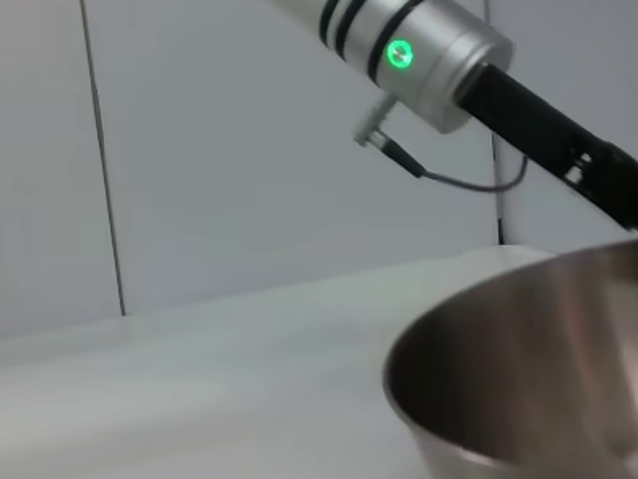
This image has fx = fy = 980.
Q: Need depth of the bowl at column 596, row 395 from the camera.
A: 50.3 cm
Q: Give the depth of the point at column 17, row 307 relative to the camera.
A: 88.7 cm
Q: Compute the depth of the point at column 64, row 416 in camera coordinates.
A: 67.6 cm
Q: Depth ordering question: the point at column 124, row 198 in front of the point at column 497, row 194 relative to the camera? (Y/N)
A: Y
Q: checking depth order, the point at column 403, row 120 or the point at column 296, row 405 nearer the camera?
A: The point at column 296, row 405
